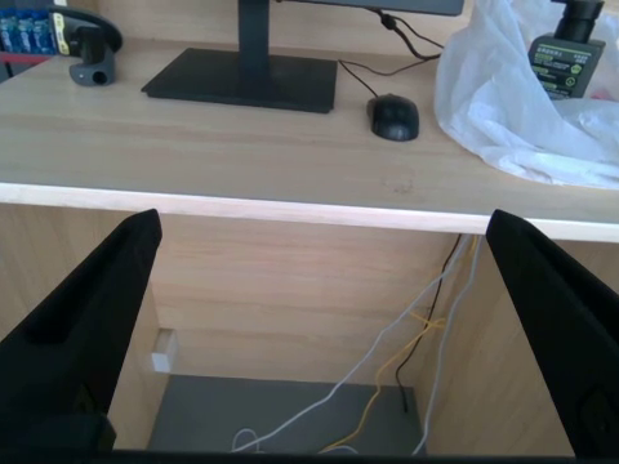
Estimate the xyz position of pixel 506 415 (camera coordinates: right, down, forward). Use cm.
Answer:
(36.2, 33.9, 78.5)

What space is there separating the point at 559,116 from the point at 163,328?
1039 mm

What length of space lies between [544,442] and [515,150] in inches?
20.82

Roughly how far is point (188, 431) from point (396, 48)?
105.6 centimetres

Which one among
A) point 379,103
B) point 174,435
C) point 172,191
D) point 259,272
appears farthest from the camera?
point 174,435

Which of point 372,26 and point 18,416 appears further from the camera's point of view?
point 372,26

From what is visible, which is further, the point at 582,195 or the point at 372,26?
the point at 372,26

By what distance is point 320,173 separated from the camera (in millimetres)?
381

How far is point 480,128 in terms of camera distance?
1.420 ft

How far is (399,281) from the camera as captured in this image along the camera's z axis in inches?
39.94

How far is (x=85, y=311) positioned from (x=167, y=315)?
1.093 meters

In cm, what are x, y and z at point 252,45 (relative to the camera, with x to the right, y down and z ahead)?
(-7.4, -24.1, 55.1)

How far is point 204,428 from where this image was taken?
114.1cm

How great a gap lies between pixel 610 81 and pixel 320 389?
39.31 inches

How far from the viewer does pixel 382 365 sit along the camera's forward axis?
119.2 cm

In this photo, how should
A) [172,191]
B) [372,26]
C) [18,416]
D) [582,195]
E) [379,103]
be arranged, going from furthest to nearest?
[372,26] → [379,103] → [582,195] → [172,191] → [18,416]

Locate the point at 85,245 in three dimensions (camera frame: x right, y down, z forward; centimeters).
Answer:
(-35.9, 2.2, 67.2)

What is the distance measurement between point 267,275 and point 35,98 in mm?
633

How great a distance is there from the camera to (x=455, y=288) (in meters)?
0.985

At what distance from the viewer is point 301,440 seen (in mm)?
1130

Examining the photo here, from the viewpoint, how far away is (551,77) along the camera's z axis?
459 millimetres

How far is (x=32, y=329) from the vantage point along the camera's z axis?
8.0cm
